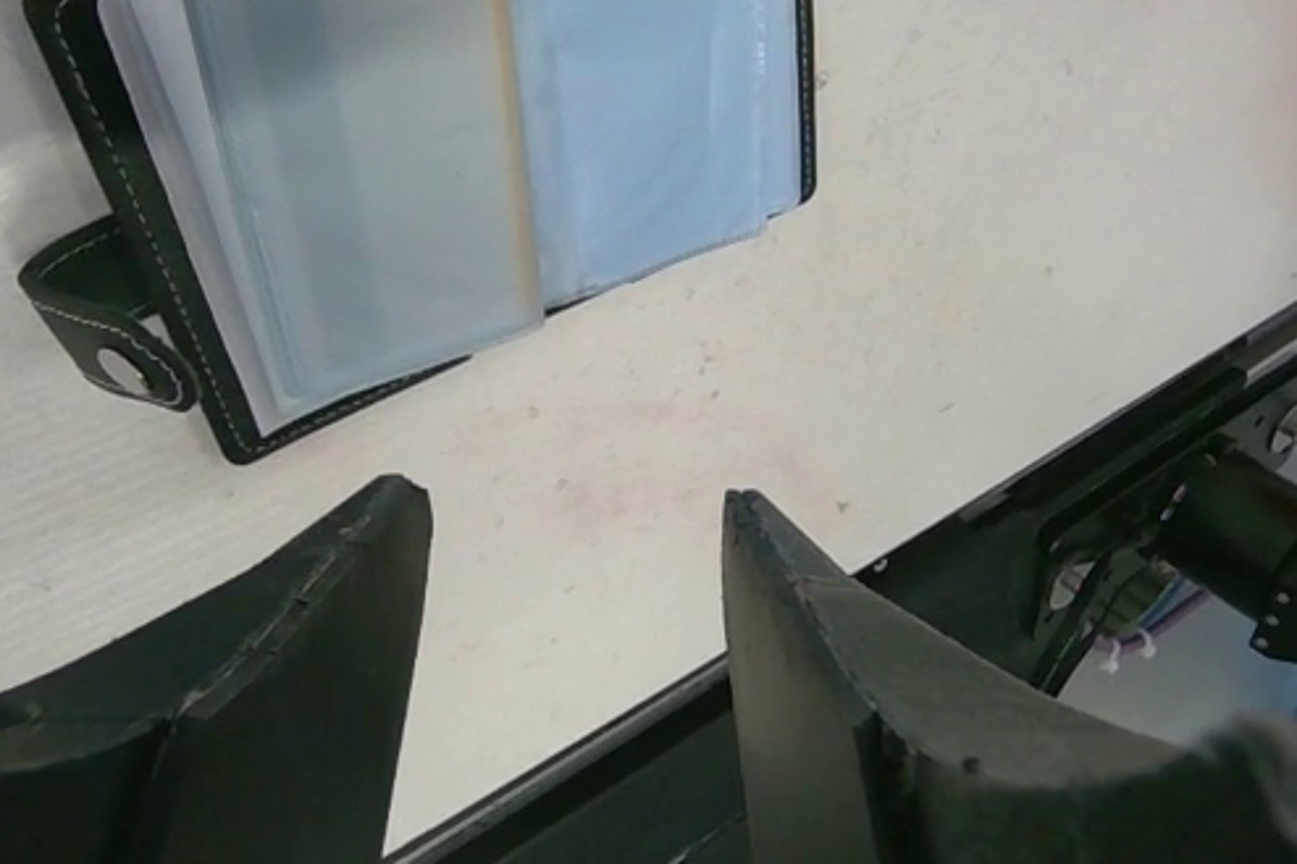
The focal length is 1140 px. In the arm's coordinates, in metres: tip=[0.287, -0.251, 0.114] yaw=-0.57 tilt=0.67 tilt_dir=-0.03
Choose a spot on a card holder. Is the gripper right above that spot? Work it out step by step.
Card holder: at (594, 174)
Spot straight below the gripper: (301, 244)
Offset right in the picture ≈ 0.067 m
Offset up in the picture ≈ 0.000 m
Picture right, in the arm's axes = (cos(yaw), sin(yaw)) = (cos(-0.57), sin(-0.57)) = (0.842, -0.540)
Picture up, in the arm's axes = (-sin(yaw), cos(yaw)) = (0.540, 0.842)
Move = offset right × picture right + offset up × picture up = 0.067 × (0.842, -0.540) + 0.000 × (0.540, 0.842) = (0.056, -0.036) m
Target = tip + move = (0.287, -0.251) + (0.056, -0.036) = (0.343, -0.287) m
Length of the move = √(0.056² + (-0.036)²) = 0.067 m
Lined up (within 0.02 m)? 0.067 ≥ 0.02, so no
